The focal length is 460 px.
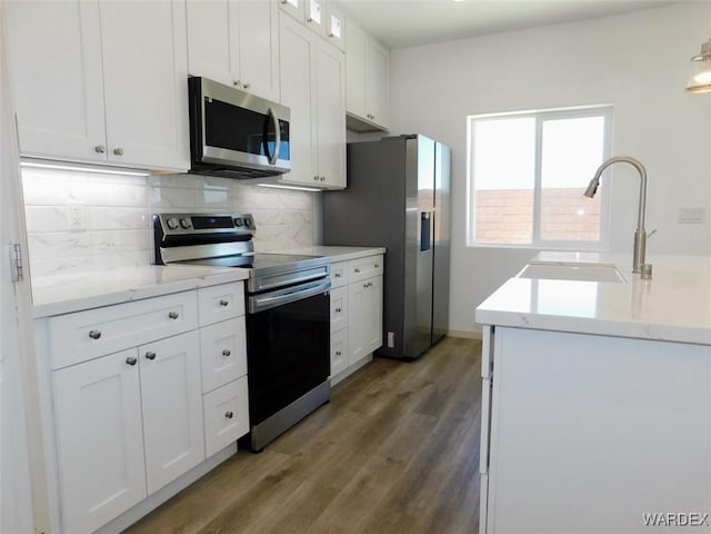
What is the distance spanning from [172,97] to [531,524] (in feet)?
6.82

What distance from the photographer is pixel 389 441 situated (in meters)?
2.31

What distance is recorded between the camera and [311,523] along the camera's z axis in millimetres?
1698

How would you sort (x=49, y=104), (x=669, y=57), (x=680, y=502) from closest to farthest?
(x=680, y=502) < (x=49, y=104) < (x=669, y=57)

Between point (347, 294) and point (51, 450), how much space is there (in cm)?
194

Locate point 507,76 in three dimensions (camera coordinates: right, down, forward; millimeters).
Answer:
(1274, -1601, 3834)

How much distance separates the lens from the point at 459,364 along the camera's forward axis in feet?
11.4

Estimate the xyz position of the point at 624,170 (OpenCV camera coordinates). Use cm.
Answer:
(208, -74, 353)

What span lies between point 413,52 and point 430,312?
2340mm

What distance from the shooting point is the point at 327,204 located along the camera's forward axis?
12.1 ft

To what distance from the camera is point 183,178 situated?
246 cm

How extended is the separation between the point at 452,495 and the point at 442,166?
266cm

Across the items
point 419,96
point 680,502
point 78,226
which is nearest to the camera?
point 680,502

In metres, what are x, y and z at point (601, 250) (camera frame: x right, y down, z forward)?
(2.01, -0.13, 3.73)

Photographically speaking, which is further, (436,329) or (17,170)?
(436,329)

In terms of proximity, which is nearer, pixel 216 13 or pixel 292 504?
pixel 292 504

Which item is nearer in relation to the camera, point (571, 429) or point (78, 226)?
point (571, 429)

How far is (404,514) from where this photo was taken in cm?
175

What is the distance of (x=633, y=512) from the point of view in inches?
43.7

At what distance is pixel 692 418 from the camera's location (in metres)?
1.03

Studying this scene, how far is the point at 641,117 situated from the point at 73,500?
4073 millimetres

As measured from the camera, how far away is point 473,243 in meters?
4.17

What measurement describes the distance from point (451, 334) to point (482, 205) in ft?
4.00
